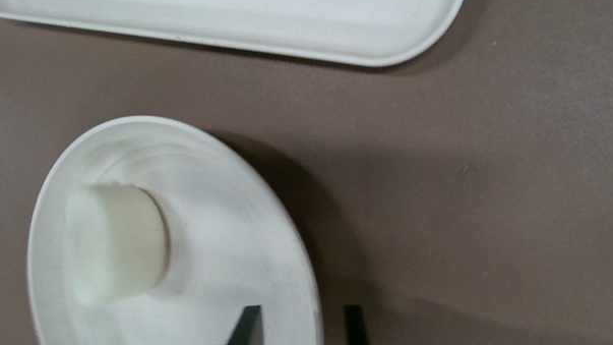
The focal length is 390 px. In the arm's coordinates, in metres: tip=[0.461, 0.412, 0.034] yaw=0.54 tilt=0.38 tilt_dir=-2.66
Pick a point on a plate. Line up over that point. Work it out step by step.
Plate: pixel (238, 255)
Where the gripper would land: (315, 313)
Offset right in the image ~ -0.046 m
Offset up in the image ~ 0.021 m
Image right, in the arm's axes = (cos(yaw), sin(yaw)) = (cos(0.54), sin(0.54)) = (0.858, 0.514)
Image up, in the arm's axes = (-sin(yaw), cos(yaw)) = (-0.514, 0.858)
Move = offset right * image right + offset up * image up = -0.046 * (0.858, 0.514) + 0.021 * (-0.514, 0.858) = (-0.050, -0.006) m
Goal = tip + move = (0.461, 0.412) + (-0.050, -0.006) = (0.411, 0.406) m
Length of the move = sqrt((-0.050)**2 + (-0.006)**2) = 0.050 m
Lined up before the move (within 0.02 m)? 0.050 >= 0.02, so no
